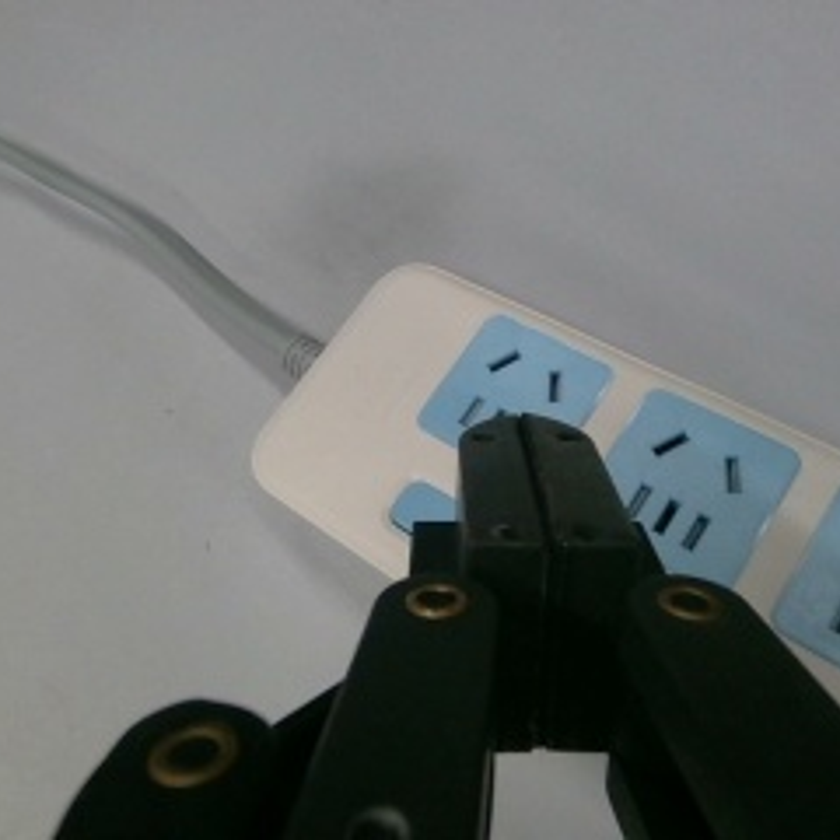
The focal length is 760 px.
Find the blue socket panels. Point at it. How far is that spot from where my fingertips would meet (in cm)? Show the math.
Where the fingertips would meet: at (499, 478), depth ≈ 11.2 cm
Blue socket panels: at (712, 467), depth ≈ 15.3 cm
Forward = object depth - fingertip depth = 15.3 - 11.2 = 4.1 cm
Right of the fingertips ≈ 4.6 cm
Down from the fingertips ≈ 0.1 cm
Distance = √(forward² + right² + down²) = √(4.1² + 4.6² + 0.1²) = 6.2 cm
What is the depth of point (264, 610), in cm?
19.3
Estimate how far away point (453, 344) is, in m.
0.179
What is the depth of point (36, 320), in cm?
25.9
